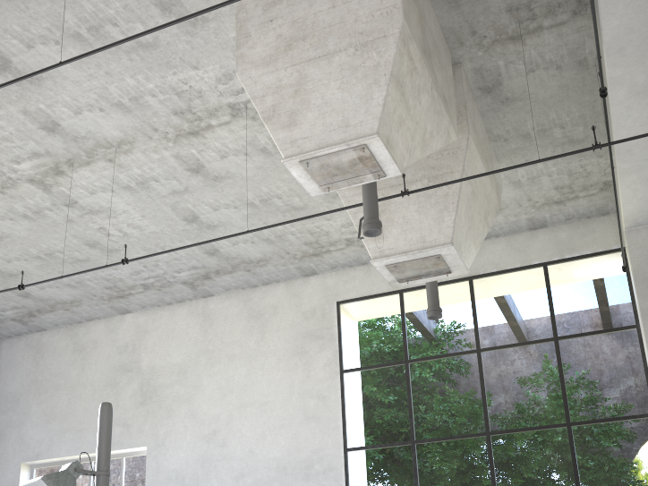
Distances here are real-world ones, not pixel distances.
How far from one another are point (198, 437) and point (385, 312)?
14464mm

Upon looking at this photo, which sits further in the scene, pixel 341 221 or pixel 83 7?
pixel 341 221

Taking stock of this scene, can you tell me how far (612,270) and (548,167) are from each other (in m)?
17.9

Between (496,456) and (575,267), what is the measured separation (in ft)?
27.4

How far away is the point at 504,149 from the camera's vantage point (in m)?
13.5

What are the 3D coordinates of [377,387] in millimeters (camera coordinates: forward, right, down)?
(30452, 2089, 5678)

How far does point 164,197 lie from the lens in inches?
567

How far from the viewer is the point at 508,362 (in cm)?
3300

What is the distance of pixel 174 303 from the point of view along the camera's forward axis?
18.9m

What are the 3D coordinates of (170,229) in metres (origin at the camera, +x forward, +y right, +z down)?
(15.52, -3.02, -0.25)

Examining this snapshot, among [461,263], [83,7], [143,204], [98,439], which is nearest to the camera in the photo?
[98,439]

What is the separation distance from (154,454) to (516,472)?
530 inches

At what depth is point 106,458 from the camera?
2.90m

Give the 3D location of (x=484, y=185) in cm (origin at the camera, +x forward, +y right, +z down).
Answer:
(1182, 236, -82)

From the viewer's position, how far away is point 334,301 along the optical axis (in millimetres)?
17326

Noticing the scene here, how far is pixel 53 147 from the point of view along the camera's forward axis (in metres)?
12.8

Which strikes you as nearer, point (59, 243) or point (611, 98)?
point (611, 98)

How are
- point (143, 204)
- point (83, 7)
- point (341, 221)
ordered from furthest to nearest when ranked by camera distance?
1. point (341, 221)
2. point (143, 204)
3. point (83, 7)

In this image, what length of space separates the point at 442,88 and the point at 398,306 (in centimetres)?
2105

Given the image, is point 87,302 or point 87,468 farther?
point 87,468

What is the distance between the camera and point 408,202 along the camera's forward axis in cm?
1086

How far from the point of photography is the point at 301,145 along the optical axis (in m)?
8.22

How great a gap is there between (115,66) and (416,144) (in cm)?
468
